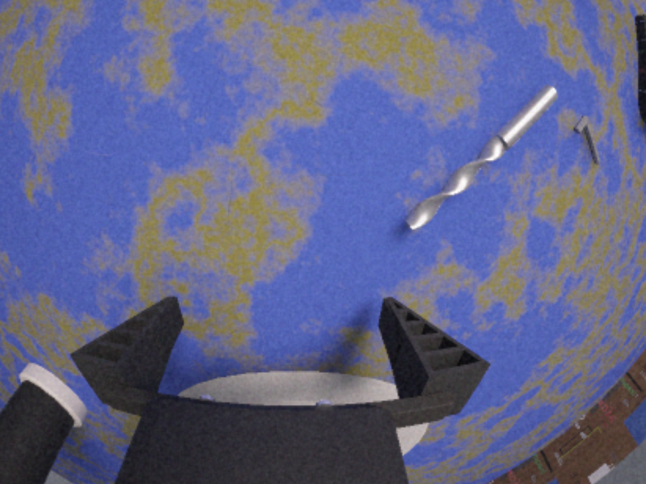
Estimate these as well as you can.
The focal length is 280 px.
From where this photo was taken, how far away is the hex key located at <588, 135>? 10.9 centimeters.
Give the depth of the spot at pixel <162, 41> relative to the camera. 8.4 centimeters.
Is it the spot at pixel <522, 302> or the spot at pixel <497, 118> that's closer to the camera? The spot at pixel <497, 118>.
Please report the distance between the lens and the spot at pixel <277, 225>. 12.2 centimeters.
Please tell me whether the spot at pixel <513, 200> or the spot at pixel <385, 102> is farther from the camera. The spot at pixel <513, 200>.
